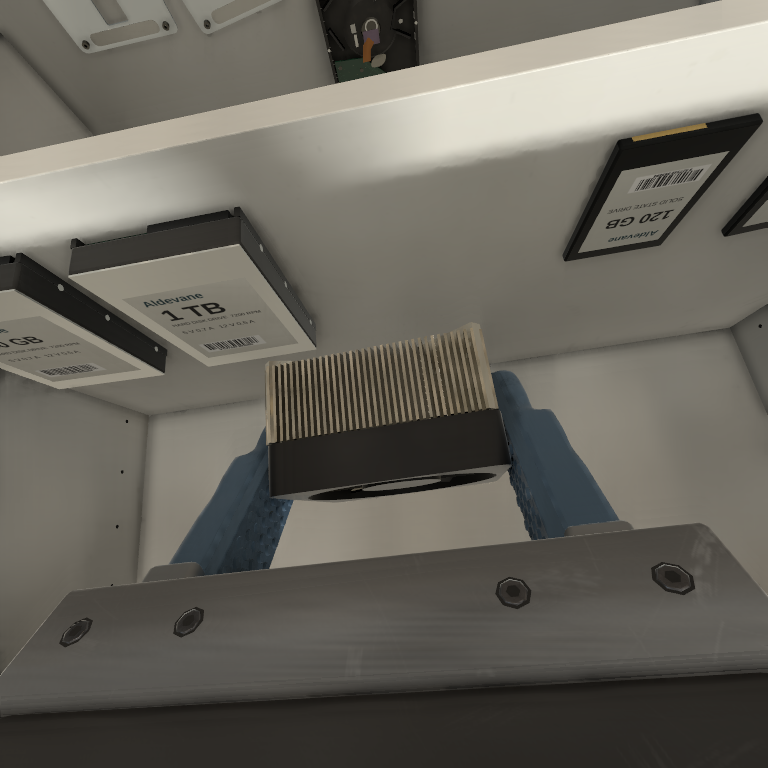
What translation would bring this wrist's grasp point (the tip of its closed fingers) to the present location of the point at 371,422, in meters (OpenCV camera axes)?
(-0.007, 0.000, -0.042)

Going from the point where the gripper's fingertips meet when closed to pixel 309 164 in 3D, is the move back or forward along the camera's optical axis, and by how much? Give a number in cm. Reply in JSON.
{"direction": "forward", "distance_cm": 4.8}

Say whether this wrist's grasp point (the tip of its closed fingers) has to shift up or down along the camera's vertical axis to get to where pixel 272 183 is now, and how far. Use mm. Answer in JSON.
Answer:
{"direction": "up", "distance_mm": 116}

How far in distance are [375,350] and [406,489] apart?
0.079 meters

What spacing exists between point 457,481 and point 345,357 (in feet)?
0.254

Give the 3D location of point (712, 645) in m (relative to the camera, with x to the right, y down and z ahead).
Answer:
(0.038, 0.030, 0.046)

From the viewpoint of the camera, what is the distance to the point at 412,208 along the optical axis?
0.240m

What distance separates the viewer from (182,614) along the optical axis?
6.5 centimetres

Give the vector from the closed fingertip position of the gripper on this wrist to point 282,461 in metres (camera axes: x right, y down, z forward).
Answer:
(-0.033, 0.012, -0.038)

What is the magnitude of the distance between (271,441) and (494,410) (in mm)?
64

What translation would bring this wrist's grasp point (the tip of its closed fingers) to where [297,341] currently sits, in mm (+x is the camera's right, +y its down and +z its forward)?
(-76, -46, 180)

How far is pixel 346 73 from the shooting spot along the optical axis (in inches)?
18.64

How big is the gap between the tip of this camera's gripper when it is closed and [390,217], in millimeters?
144

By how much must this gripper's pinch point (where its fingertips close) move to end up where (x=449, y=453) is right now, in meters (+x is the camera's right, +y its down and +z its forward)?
(0.014, 0.008, -0.046)

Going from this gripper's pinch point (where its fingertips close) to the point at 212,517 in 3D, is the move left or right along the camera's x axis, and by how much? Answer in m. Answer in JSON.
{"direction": "left", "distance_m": 0.049}

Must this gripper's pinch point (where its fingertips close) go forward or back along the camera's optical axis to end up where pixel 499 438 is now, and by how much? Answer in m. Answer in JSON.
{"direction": "back", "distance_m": 0.047}

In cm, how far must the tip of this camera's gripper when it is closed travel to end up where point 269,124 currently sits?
14.2

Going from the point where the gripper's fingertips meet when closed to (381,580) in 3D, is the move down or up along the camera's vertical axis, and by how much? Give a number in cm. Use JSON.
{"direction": "down", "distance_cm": 2.0}

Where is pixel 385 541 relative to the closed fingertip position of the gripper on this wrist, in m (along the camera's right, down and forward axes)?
(-0.002, 0.173, 0.315)

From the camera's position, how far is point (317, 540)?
479 millimetres
